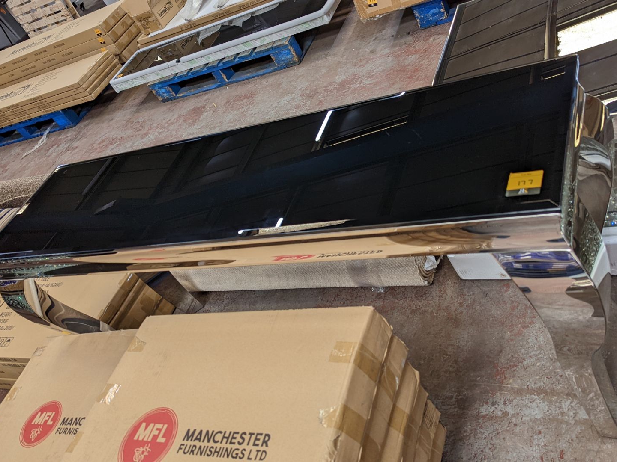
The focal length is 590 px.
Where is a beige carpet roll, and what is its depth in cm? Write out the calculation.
Pixel: (313, 273)
Edges: (178, 279), (437, 266)
Span in the image = sqrt((437 - 178)^2 + (279 - 266)^2) = 259 px
Actual span: about 77.9 cm
Distance = focal length * actual span / span in the image = 590 * 77.9 / 259 = 177.5 cm
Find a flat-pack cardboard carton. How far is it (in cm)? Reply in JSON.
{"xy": [29, 94], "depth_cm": 369.3}
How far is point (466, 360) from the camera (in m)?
1.500
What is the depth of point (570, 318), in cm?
103.3
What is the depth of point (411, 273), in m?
1.651
